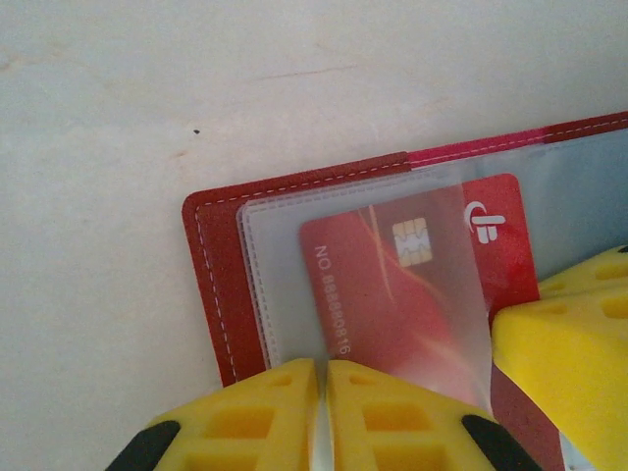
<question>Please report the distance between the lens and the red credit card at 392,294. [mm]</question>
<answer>96 millimeters.</answer>
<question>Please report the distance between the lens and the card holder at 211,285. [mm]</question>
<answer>93 millimeters.</answer>
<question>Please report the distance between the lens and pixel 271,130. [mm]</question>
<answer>98 millimeters.</answer>
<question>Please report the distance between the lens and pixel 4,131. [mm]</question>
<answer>87 millimeters.</answer>
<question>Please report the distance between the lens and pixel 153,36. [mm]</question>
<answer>93 millimeters.</answer>
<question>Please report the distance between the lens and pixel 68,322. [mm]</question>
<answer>91 millimeters.</answer>
